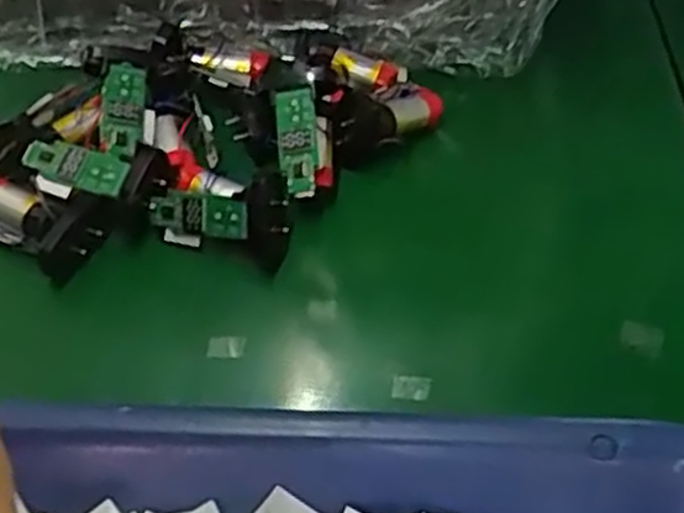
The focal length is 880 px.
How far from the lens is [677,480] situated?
0.238 meters

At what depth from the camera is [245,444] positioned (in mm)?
250

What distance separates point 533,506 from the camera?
244 mm

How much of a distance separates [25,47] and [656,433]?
1.064 ft

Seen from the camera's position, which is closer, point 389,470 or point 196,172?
point 389,470

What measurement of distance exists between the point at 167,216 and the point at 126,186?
0.76 inches

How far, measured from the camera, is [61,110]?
0.373 m

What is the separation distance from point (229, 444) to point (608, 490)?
0.342 ft

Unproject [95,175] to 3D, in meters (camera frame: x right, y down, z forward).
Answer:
(-0.092, -0.031, 0.335)

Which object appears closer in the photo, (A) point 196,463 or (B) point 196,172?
(A) point 196,463

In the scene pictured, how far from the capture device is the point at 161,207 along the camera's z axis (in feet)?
1.097

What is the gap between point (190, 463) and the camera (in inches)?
9.90

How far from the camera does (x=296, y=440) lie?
248 millimetres

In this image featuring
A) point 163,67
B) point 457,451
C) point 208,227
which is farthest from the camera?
point 163,67

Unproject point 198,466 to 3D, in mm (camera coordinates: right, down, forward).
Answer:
(-39, 58, 252)

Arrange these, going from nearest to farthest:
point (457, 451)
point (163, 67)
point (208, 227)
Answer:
point (457, 451)
point (208, 227)
point (163, 67)

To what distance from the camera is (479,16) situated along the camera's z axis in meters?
0.377

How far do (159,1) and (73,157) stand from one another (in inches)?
3.83

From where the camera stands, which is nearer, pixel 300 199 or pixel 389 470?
pixel 389 470

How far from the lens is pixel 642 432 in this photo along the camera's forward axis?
24.0 centimetres

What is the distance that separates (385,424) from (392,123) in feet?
0.478

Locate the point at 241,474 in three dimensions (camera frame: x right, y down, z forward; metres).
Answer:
(-0.027, 0.059, 0.250)

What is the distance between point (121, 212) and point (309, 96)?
0.274 ft
